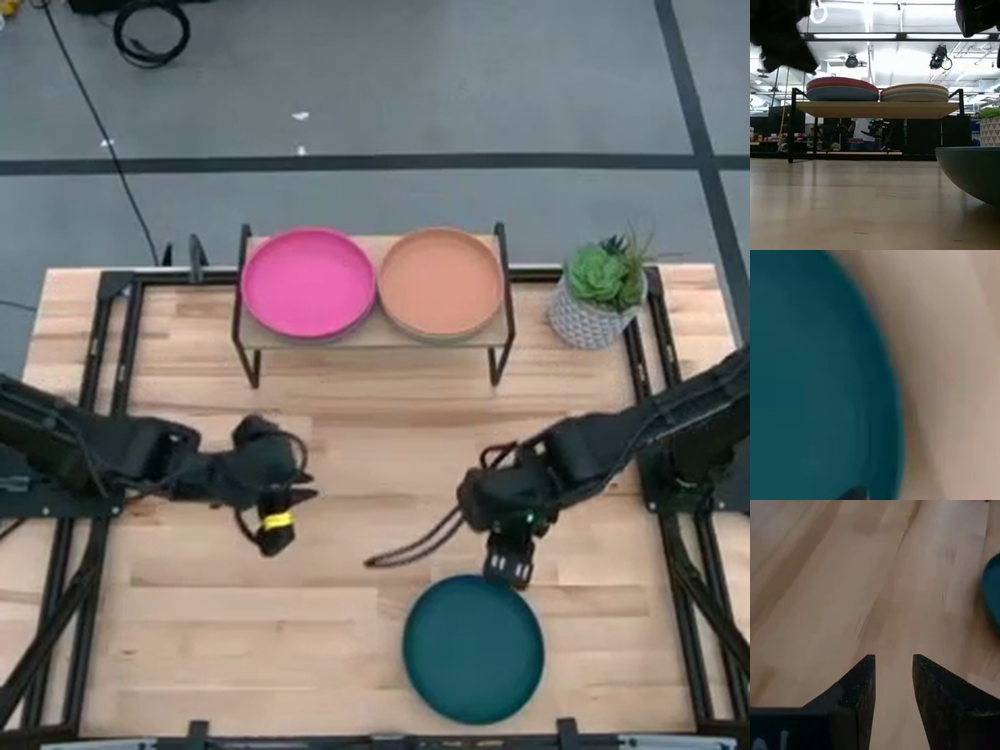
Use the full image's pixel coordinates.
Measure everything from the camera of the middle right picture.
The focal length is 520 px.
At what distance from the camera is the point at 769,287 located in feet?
0.71

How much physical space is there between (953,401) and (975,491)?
40 millimetres

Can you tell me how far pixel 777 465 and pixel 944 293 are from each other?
0.10 meters

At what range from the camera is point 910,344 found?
211 mm

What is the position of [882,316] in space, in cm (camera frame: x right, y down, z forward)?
(0.4, -2.3, 21.2)

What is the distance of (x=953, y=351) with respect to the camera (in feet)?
0.68

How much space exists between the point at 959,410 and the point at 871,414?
0.118 feet

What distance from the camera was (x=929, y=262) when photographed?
0.20 meters

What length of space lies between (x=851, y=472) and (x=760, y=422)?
4.7 centimetres

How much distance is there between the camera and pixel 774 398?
0.23 m

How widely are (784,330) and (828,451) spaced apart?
0.05m

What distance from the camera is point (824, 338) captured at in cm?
21.3

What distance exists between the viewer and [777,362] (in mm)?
222

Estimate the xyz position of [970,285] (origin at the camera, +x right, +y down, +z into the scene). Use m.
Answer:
(0.037, -0.034, 0.200)

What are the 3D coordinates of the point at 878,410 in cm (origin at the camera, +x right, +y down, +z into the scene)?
(0.2, 1.4, 20.8)

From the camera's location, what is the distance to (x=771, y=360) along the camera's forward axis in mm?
223

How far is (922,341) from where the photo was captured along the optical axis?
0.686 ft
